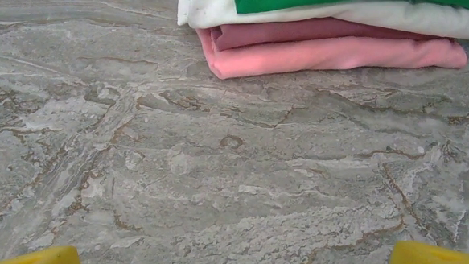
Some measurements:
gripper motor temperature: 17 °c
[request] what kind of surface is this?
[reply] it's a grey, marble-look surface with brownish veins.
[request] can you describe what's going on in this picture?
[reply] a stack of folded fabric, in pink, mauve, white and green, sits near the top right of a grey stone-look surface. the rest of the surface is empty, and two yellow tips, probably the gripper's fingers, poke in at the bottom corners.
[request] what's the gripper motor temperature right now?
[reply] 17 °c
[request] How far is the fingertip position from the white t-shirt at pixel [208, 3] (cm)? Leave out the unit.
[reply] 18.7
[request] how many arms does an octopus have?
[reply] eight arms
